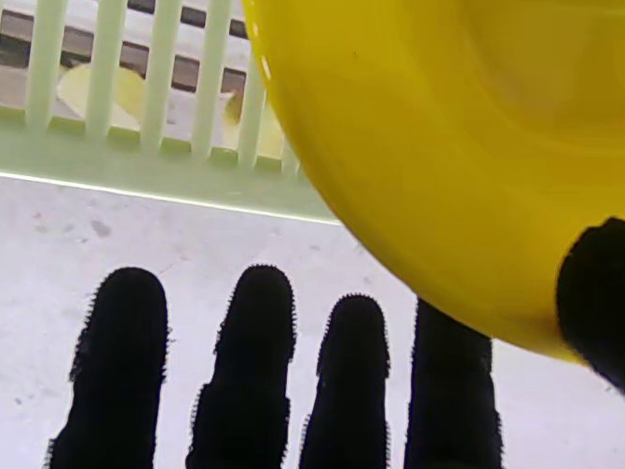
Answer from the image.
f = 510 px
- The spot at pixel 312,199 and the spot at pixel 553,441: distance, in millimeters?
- Somewhere around 263 mm.
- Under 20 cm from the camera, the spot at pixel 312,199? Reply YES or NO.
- NO
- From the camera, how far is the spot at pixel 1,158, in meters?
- Maybe 0.187 m.
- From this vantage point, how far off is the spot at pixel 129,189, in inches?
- The depth is 8.1 in.
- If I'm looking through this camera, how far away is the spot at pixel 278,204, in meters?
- About 0.228 m from the camera.
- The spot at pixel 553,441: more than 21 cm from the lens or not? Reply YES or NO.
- YES
